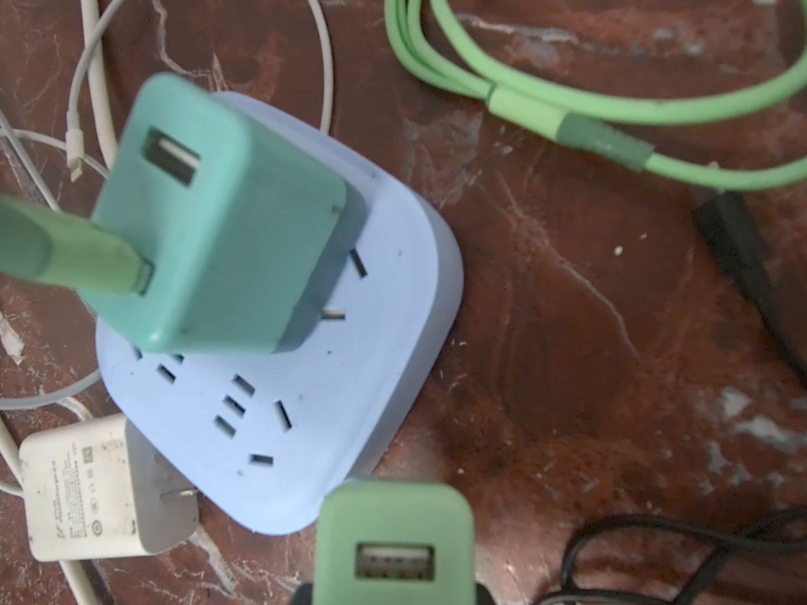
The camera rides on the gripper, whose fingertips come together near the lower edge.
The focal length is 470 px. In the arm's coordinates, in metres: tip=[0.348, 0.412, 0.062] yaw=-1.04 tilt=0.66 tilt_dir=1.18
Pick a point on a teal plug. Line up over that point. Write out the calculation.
Teal plug: at (224, 232)
Going straight down, the gripper lands at: (379, 604)
Error right in the picture ≈ -0.013 m
Error up in the picture ≈ 0.065 m
Picture right, in the arm's axes = (cos(yaw), sin(yaw)) = (cos(-1.04), sin(-1.04)) = (0.506, -0.862)
Picture up, in the arm's axes = (-sin(yaw), cos(yaw)) = (0.862, 0.506)
Move = error right × picture right + error up × picture up = -0.013 × (0.506, -0.862) + 0.065 × (0.862, 0.506) = (0.049, 0.044) m
Target = tip + move = (0.348, 0.412) + (0.049, 0.044) = (0.397, 0.456) m
Distance to move = √(0.049² + 0.044²) = 0.066 m
Already lined up (within 0.02 m)? 0.066 ≥ 0.02, so no
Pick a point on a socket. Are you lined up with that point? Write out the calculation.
Socket: at (312, 435)
Going straight down, the gripper lands at: (379, 604)
Error right in the picture ≈ -0.025 m
Error up in the picture ≈ 0.028 m
Picture right, in the arm's axes = (cos(yaw), sin(yaw)) = (cos(-1.04), sin(-1.04)) = (0.506, -0.862)
Picture up, in the arm's axes = (-sin(yaw), cos(yaw)) = (0.862, 0.506)
Move = error right × picture right + error up × picture up = -0.025 × (0.506, -0.862) + 0.028 × (0.862, 0.506) = (0.011, 0.036) m
Target = tip + move = (0.348, 0.412) + (0.011, 0.036) = (0.359, 0.448) m
Distance to move = √(0.011² + 0.036²) = 0.038 m
Lined up (within 0.02 m)? 0.038 ≥ 0.02, so no
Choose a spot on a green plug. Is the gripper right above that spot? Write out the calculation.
Green plug: at (395, 529)
Going straight down, the gripper lands at: (379, 604)
Error right in the picture ≈ 0.011 m
Error up in the picture ≈ 0.021 m
Picture right, in the arm's axes = (cos(yaw), sin(yaw)) = (cos(-1.04), sin(-1.04)) = (0.506, -0.862)
Picture up, in the arm's axes = (-sin(yaw), cos(yaw)) = (0.862, 0.506)
Move = error right × picture right + error up × picture up = 0.011 × (0.506, -0.862) + 0.021 × (0.862, 0.506) = (0.024, 0.001) m
Target = tip + move = (0.348, 0.412) + (0.024, 0.001) = (0.372, 0.413) m
Distance to move = √(0.024² + 0.001²) = 0.024 m
Lined up (within 0.02 m)? 0.024 ≥ 0.02, so no
